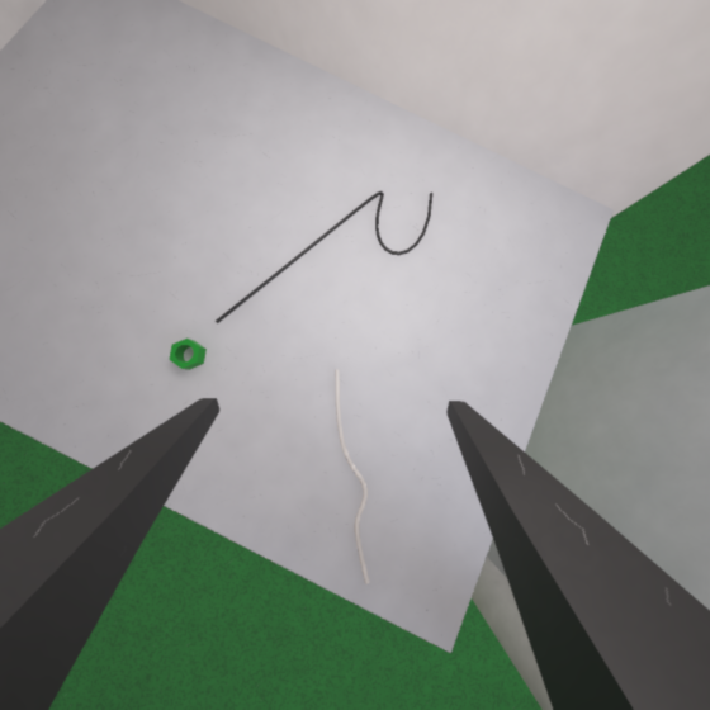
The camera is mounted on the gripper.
Is the spot at (287, 564) or the spot at (628, 497) the nearer one?
the spot at (287, 564)
Estimate the camera's range to the spot at (56, 119). Give it in millimeters.
433 millimeters
Which is closer: the spot at (652, 121), the spot at (77, 128)?
the spot at (652, 121)
how far between the nut @ (180, 351) and the spot at (652, 121)
Give it in millimeters.
720 millimeters
How far from the camera would you say the nut @ (180, 351) is (millimeters)?
382 millimeters
From this vantage point, how far off is the spot at (647, 439) (millimeters)?
509 millimeters
What's the range from the camera to the spot at (294, 75) (millimeters)?
470 millimeters
Judging from the image, how far is the spot at (628, 497) from the spot at (77, 128) (millimeters)?
1169 millimeters
